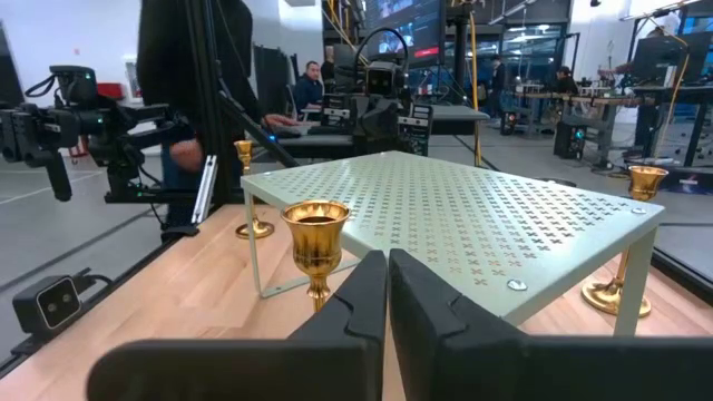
Query: depth of point column 456, row 105
(Unit: m)
Result: approximately 1.47 metres
Query: Please report the distance between the lens and point column 142, row 198. (Unit: m)
Result: approximately 0.81 metres
Query: Point column 618, row 96 and point column 31, row 267: which one is nearer to the camera?
Result: point column 31, row 267
Query: Find the depth of point column 312, row 128. (Unit: m)
Result: approximately 1.29 metres
Query: How far from point column 142, row 198 is point column 456, row 105? (Unit: m)
Result: approximately 1.17 metres
Query: What distance separates point column 546, row 165 from point column 31, row 267? (Unit: m)
Result: approximately 4.77 metres
Query: Guess how far point column 638, row 153 is from the lens. (Unit: m)
Result: approximately 3.90 metres
Query: How far off is point column 312, row 128 from point column 638, row 153? (Unit: m)
Result: approximately 4.17 metres
